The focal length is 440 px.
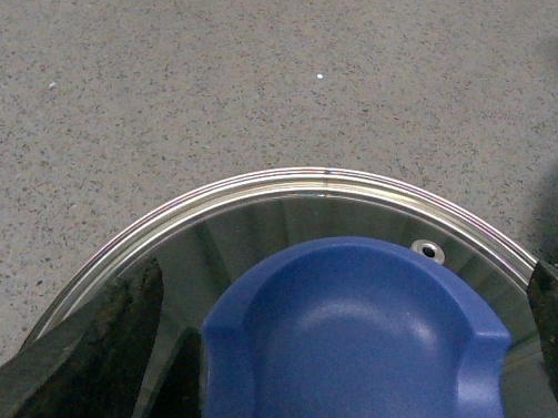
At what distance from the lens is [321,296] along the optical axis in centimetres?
8.3

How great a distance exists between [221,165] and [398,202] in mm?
147

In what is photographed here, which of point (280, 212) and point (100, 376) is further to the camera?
point (280, 212)

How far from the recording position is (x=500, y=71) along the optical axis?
0.34 m

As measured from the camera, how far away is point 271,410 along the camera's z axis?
2.92 inches

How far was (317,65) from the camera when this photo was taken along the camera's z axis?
327 millimetres

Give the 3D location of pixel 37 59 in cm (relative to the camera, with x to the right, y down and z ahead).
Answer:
(-17.1, -10.6, 31.8)

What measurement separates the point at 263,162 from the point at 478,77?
0.19 m

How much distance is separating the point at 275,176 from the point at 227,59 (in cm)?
20.7

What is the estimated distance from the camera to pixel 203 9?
0.36 metres

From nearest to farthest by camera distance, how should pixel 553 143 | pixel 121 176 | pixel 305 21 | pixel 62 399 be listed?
pixel 62 399
pixel 121 176
pixel 553 143
pixel 305 21

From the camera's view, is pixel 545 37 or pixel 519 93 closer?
pixel 519 93

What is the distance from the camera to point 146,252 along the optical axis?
139 mm

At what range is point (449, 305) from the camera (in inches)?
3.10

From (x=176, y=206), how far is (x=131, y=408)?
67 millimetres

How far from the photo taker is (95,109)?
29.2 centimetres

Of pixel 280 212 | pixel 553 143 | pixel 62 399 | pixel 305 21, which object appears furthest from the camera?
pixel 305 21

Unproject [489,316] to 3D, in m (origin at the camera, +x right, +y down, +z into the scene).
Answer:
(0.038, 0.019, 0.077)

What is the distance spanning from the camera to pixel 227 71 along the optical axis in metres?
0.32

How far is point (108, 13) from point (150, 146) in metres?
0.15

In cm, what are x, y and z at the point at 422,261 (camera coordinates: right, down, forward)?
(2.7, 1.0, 8.3)

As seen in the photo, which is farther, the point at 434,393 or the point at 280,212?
the point at 280,212

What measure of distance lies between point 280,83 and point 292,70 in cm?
1.8
